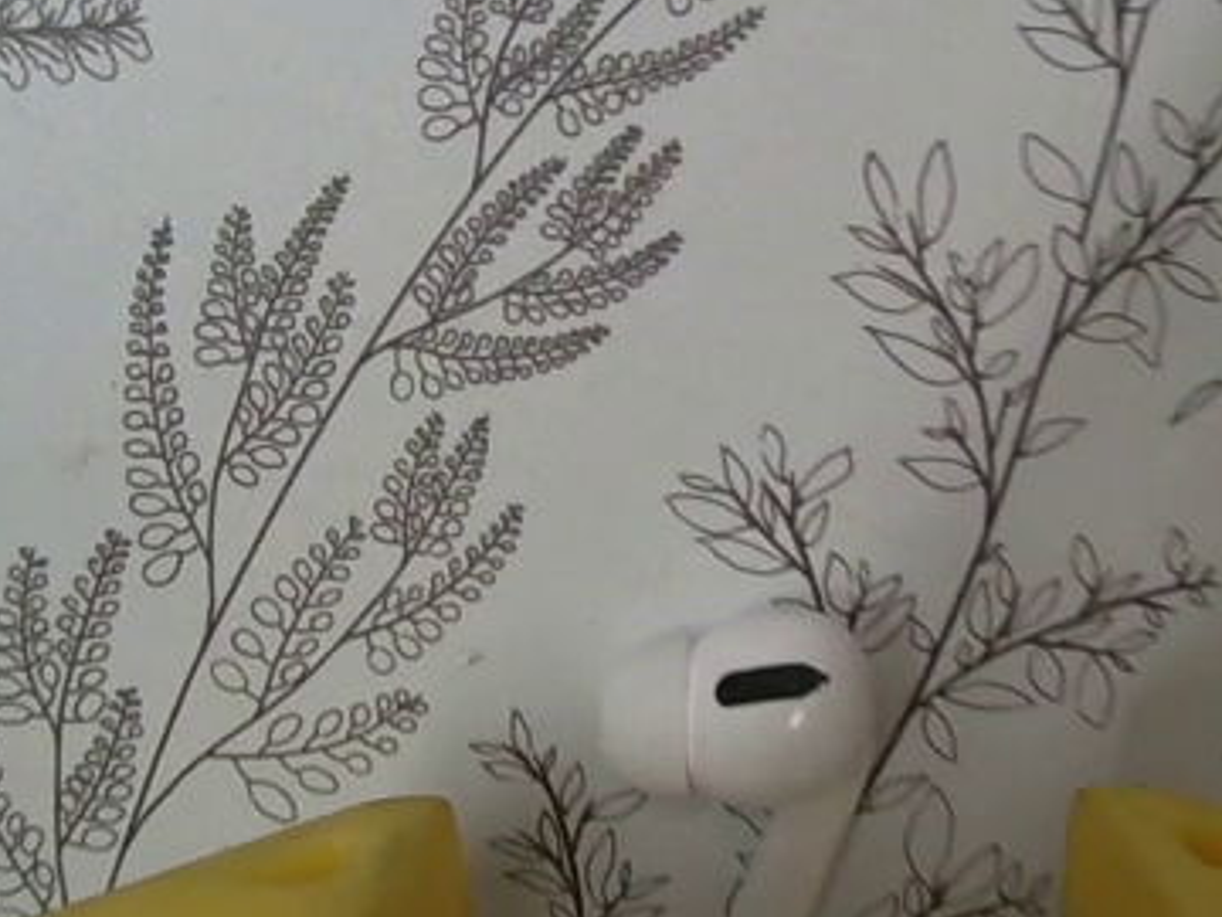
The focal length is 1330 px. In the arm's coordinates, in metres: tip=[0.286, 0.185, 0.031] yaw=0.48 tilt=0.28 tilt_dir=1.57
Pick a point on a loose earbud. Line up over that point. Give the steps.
Loose earbud: at (741, 714)
Going straight down, the gripper lands at: (736, 747)
Gap right in the picture ~ 0.000 m
Gap up in the picture ~ 0.003 m
Picture right, in the arm's axes = (cos(yaw), sin(yaw)) = (cos(0.48), sin(0.48)) = (0.887, 0.462)
Picture up, in the arm's axes = (-sin(yaw), cos(yaw)) = (-0.462, 0.887)
Move = gap right * picture right + gap up * picture up = 0.000 * (0.887, 0.462) + 0.003 * (-0.462, 0.887) = (-0.001, 0.003) m
Target = tip + move = (0.286, 0.185) + (-0.001, 0.003) = (0.285, 0.188) m
Length of the move = sqrt((-0.001)**2 + 0.003**2) = 0.003 m
Lined up before the move (within 0.02 m)? 0.003 < 0.02, so yes
